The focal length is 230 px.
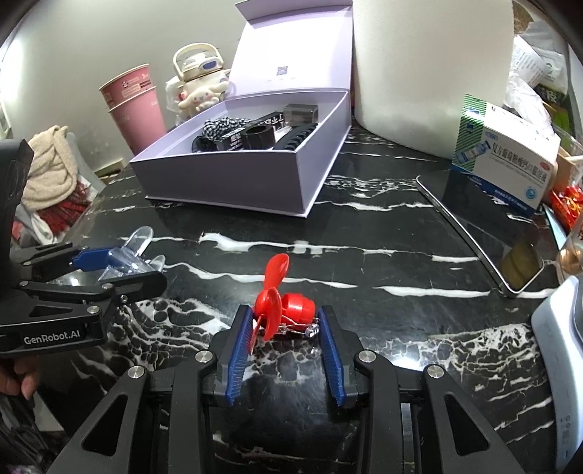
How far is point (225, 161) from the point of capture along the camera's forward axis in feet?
0.578

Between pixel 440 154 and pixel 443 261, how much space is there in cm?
17.4

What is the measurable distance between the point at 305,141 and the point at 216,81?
314 mm

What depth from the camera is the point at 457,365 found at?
0.091 m

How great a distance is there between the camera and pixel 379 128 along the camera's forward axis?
0.278 meters

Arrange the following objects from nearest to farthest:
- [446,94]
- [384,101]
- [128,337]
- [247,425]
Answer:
1. [247,425]
2. [128,337]
3. [446,94]
4. [384,101]

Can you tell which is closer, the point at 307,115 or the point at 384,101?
the point at 384,101

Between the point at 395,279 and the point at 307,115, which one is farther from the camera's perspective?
the point at 307,115

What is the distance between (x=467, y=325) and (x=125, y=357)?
0.754ft

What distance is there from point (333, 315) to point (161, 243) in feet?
0.566

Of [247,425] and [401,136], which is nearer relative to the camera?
[247,425]

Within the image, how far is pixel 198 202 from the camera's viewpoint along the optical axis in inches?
8.95

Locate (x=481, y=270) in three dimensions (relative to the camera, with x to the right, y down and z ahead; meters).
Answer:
(0.141, 0.022, 0.128)

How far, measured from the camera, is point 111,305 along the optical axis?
96 millimetres

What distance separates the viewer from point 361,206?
0.191 meters

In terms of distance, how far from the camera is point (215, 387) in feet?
0.204

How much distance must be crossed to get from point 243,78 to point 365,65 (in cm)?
21.2

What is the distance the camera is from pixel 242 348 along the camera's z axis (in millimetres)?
88

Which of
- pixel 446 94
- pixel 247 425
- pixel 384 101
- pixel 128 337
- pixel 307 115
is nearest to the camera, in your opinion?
pixel 247 425

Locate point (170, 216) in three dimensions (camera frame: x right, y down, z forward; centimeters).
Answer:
(-12.9, -2.3, 22.4)

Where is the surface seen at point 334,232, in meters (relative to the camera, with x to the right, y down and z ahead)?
(0.032, -0.004, 0.174)

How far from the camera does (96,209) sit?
11.53 inches

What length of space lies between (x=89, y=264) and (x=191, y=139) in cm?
24.5
